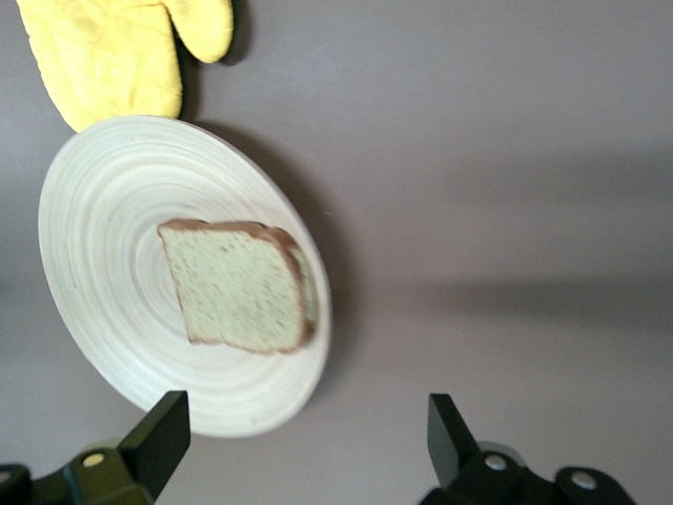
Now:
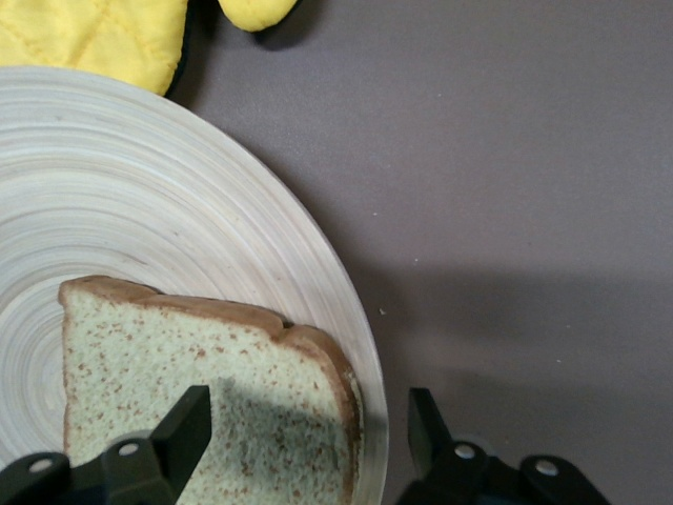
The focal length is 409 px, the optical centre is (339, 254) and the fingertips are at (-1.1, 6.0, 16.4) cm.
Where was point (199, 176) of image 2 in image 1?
[203, 157]
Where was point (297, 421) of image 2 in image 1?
[272, 276]
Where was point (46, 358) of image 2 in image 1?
[163, 266]
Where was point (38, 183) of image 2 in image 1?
[133, 175]
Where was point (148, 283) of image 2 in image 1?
[199, 218]
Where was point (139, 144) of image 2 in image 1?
[171, 145]
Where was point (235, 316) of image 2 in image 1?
[235, 228]
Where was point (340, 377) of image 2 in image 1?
[285, 250]
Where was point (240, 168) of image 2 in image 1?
[219, 150]
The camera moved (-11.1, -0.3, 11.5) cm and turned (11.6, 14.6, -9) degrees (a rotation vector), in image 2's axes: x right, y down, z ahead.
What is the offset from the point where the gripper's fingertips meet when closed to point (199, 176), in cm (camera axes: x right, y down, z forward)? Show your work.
In image 1: (203, 157)
Lens distortion: small
With the camera's turn undone = (203, 157) rotated by (-11.6, -14.6, 9) degrees = (94, 205)
Disparity in x = 94 - 199 = -105 px
Pixels from centre = 94 - 339 = -245 px
Depth = (focal length · move right - pixels from centre · move ahead) / disparity = (409 · (-11.1) - (-245) · 11.5) / (-105) = (-4539.9 - (-2817.5)) / (-105) = -1722.4 / (-105) = 16.4 cm
Right of the camera = (x - centre x) · depth / focal length = (199 - 339) · 16.4 / 409 = -5.6 cm
Down from the camera = (y - centre y) · depth / focal length = (176 - 254) · 16.4 / 409 = -3.1 cm
From the fingertips = (right, down, depth) - fingertips = (-5.6, -3.1, 16.4) - (-1.1, 6.0, 16.4) = (-4.5, -9.1, 0.0) cm
Would the fingertips close on that exact spot? no
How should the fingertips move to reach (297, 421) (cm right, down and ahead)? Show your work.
In image 1: (272, 276)
Lens distortion: small
With the camera's turn undone = (272, 276) rotated by (-11.6, -14.6, 9) degrees = (144, 346)
Disparity in x = 144 - 297 = -153 px
Pixels from centre = 144 - 339 = -195 px
Depth = (focal length · move right - pixels from centre · move ahead) / disparity = (409 · (-11.1) - (-195) · 11.5) / (-153) = (-4539.9 - (-2242.5)) / (-153) = -2297.4 / (-153) = 15.0 cm
Right of the camera = (x - centre x) · depth / focal length = (297 - 339) · 15.0 / 409 = -1.5 cm
Down from the camera = (y - centre y) · depth / focal length = (421 - 254) · 15.0 / 409 = 6.1 cm
From the fingertips = (right, down, depth) - fingertips = (-1.5, 6.1, 15.0) - (-1.1, 6.0, 16.4) = (-0.4, 0.1, -1.4) cm
Would the fingertips close on that exact spot? yes
